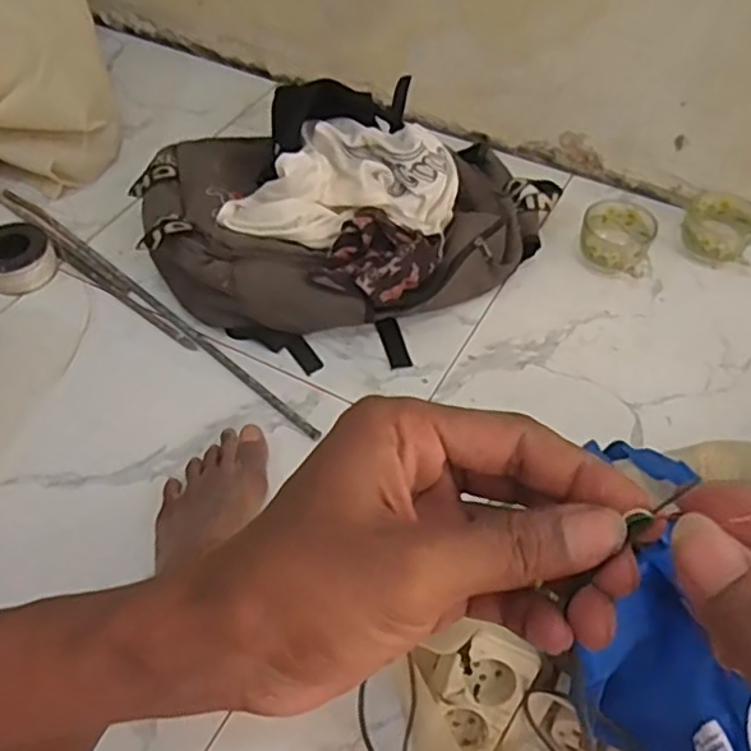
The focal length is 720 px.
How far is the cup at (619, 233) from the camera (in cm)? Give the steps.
Endpoints: (579, 235), (656, 235)
Physical size ≈ 9.5 cm
Apparent size = 656 - 579 = 77 px
Distance = focal length × physical size / apparent size = 720 × 9.5 / 77 = 88.8 cm
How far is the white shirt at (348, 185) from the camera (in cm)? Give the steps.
Endpoints: (217, 213), (459, 186)
Physical size ≈ 29.1 cm
Apparent size = √((459 - 217)² + (213 - 186)²) = 244 px
Distance = focal length × physical size / apparent size = 720 × 29.1 / 244 = 85.9 cm
